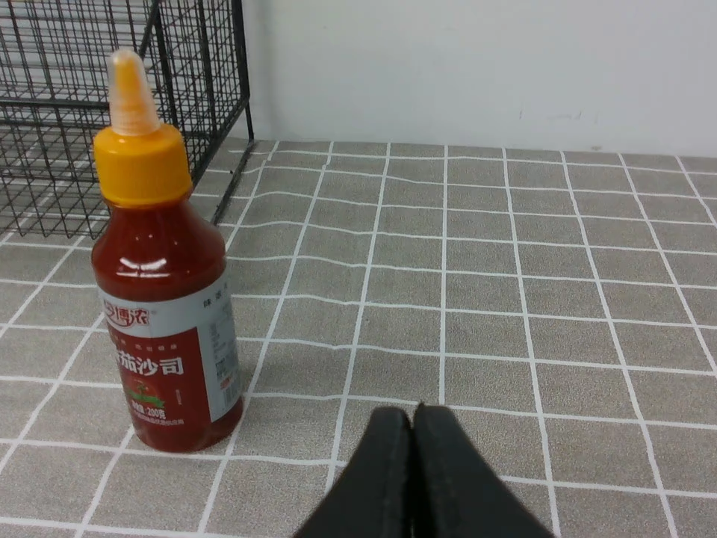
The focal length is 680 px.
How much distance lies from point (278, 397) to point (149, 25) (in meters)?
0.20

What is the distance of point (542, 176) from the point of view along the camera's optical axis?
0.52 m

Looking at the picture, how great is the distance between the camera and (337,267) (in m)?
0.42

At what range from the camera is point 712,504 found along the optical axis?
0.28 metres

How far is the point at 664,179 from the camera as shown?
0.51m

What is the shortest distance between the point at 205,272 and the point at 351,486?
0.19 meters

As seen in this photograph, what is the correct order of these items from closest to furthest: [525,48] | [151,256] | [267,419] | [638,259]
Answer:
1. [151,256]
2. [267,419]
3. [638,259]
4. [525,48]

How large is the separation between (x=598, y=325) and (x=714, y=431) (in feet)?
0.28

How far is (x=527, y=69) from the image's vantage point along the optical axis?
520mm

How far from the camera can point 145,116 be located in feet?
0.79

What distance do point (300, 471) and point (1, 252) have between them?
0.884ft

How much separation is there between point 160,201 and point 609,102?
0.40 meters

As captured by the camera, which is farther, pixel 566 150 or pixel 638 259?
pixel 566 150

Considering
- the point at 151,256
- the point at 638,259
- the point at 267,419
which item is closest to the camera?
the point at 151,256

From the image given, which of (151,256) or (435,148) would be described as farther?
(435,148)

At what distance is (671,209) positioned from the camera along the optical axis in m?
0.47

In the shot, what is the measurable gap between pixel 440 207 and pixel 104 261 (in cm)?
27.7

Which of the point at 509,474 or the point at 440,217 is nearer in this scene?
the point at 509,474

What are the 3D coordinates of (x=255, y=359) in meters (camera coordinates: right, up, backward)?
(-0.054, -0.048, -0.358)

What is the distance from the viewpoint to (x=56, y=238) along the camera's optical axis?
18.05 inches

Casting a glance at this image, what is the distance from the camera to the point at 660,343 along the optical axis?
36.2 cm

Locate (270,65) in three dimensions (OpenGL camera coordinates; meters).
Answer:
(-0.069, 0.161, -0.543)

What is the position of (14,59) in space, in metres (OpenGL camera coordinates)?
(-0.279, 0.170, -0.569)
